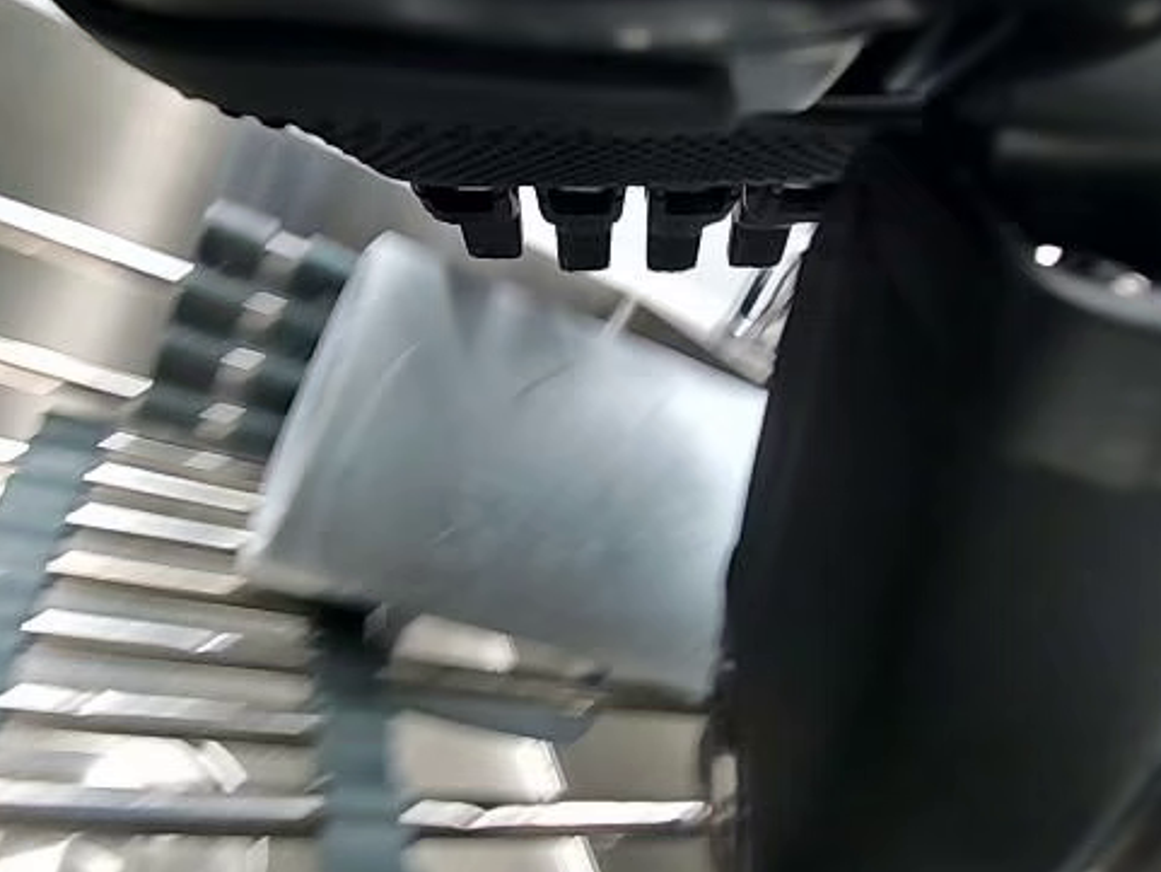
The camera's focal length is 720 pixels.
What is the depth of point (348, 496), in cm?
14.6
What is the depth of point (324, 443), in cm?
14.4
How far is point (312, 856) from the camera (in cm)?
10.9
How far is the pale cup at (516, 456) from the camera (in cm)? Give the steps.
Physical size ≈ 7.4 cm
Opposite edges: (472, 625), (557, 305)
Size in the image = √((557 − 472)² + (625 − 305)²) = 331 px
Distance from the camera = focal length × physical size / size in the image = 720 × 7.4 / 331 = 16.1 cm
